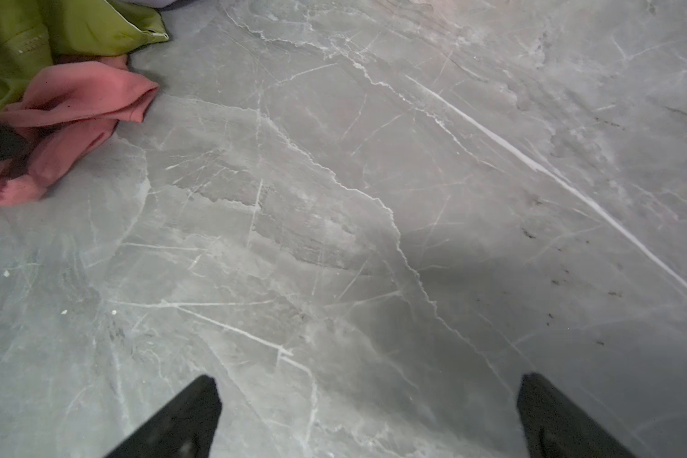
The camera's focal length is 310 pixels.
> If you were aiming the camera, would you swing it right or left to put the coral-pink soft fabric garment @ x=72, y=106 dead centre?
left
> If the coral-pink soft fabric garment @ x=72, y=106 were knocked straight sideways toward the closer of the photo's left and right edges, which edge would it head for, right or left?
left
